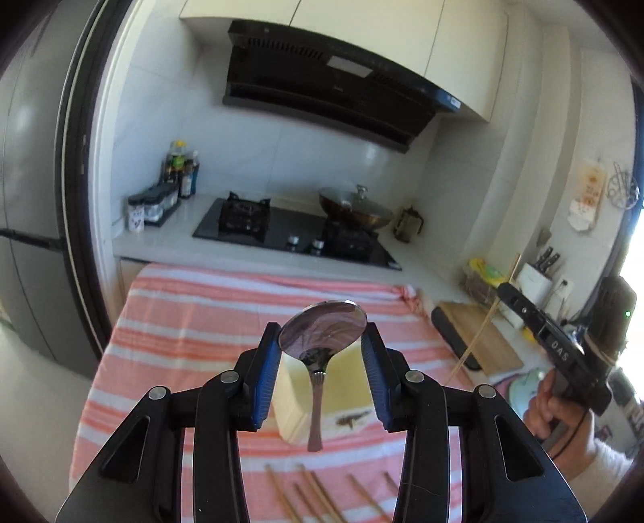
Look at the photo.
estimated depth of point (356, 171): 117 centimetres.
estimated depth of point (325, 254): 83 centimetres.
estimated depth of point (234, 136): 97 centimetres.
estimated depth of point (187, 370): 38 centimetres.
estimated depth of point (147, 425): 5 centimetres.
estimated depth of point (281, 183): 113 centimetres.
